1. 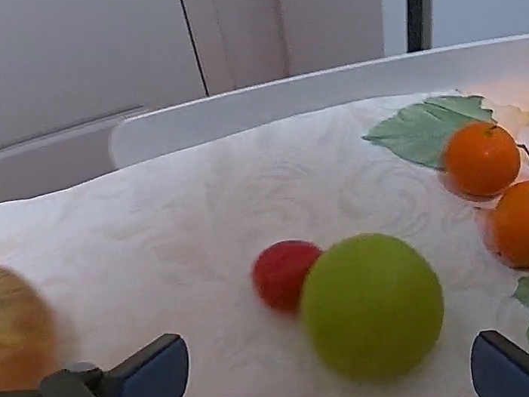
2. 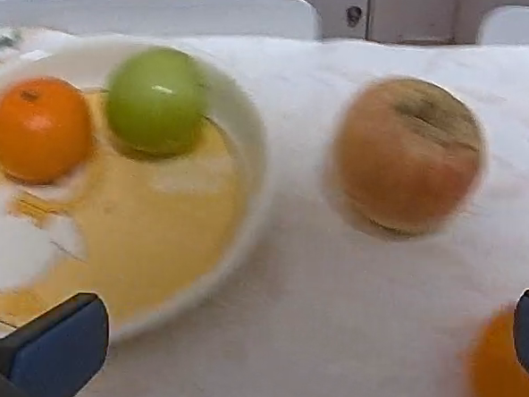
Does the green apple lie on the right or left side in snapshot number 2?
left
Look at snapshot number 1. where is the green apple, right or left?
right
